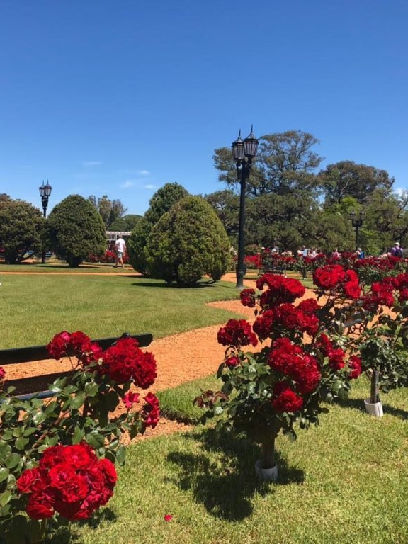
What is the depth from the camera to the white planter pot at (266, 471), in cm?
304.7
